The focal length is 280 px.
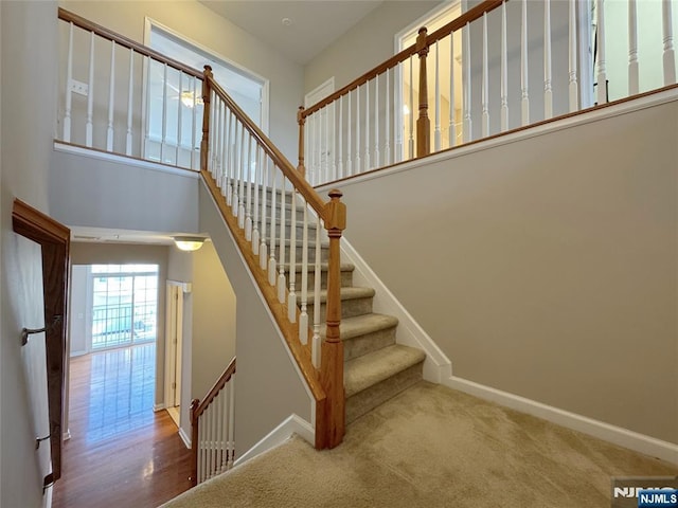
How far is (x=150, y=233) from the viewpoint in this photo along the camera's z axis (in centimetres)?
226

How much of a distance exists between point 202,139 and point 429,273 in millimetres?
2227

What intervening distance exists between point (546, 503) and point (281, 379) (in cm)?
118

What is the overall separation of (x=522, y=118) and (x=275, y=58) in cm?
396

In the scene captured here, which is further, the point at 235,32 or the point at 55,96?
the point at 235,32

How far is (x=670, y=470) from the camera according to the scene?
113cm

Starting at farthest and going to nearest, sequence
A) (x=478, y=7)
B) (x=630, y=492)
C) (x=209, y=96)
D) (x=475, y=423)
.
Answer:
(x=209, y=96)
(x=478, y=7)
(x=475, y=423)
(x=630, y=492)

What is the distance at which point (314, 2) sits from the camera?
11.3ft

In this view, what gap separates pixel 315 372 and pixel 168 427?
425 centimetres

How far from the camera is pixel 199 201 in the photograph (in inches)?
95.1

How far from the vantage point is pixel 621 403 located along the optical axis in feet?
4.24

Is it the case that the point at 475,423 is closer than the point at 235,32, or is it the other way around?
the point at 475,423

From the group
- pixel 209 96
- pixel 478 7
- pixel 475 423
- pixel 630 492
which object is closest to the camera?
pixel 630 492

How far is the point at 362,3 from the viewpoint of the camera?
3.46 m

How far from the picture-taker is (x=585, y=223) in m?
1.39

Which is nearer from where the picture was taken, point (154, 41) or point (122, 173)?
point (122, 173)

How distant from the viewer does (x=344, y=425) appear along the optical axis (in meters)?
1.38

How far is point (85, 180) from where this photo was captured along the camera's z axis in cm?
189

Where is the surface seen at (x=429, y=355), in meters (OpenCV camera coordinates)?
(0.62, 0.69, 1.94)

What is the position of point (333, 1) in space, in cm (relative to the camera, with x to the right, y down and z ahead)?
(-7, -306, 343)

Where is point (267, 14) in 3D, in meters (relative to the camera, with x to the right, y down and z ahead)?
(-0.92, -3.10, 3.66)

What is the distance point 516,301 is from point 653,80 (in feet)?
6.95

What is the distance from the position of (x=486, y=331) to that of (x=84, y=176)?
2.77 m
